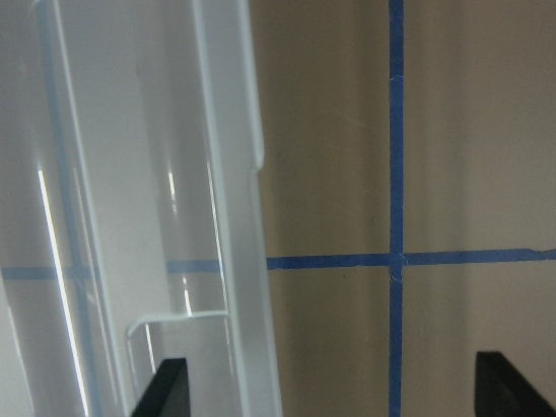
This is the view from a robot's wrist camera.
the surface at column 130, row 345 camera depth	14.9in
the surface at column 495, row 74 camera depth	12.9in
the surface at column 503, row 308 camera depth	14.4in
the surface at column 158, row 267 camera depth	14.4in
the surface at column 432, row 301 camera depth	14.4in
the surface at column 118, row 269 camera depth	14.4in
